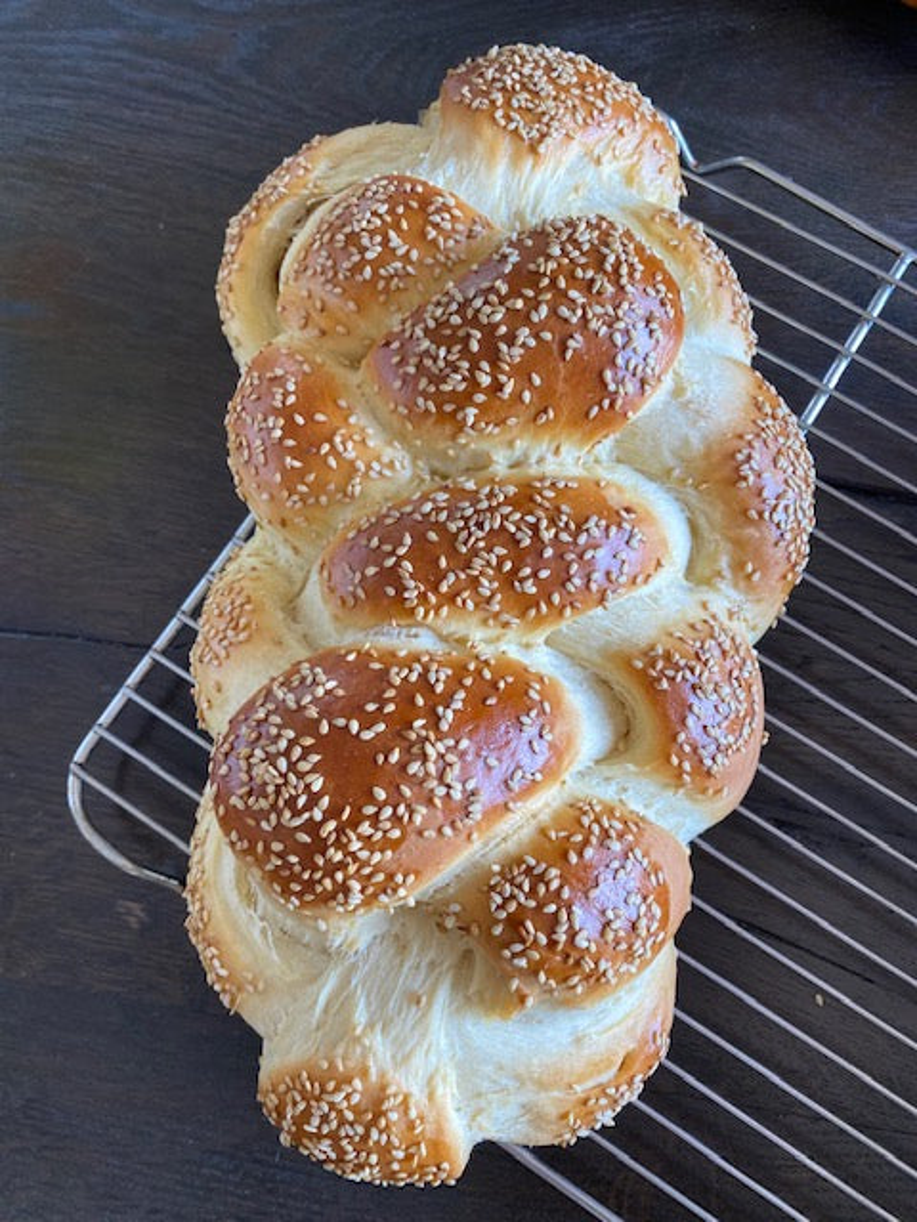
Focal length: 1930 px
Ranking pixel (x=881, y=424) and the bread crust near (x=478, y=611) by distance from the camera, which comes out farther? Pixel (x=881, y=424).
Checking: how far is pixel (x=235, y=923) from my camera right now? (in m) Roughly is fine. 0.59 meters.
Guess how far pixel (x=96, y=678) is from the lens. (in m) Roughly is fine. 0.71 meters.
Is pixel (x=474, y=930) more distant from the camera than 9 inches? Yes.
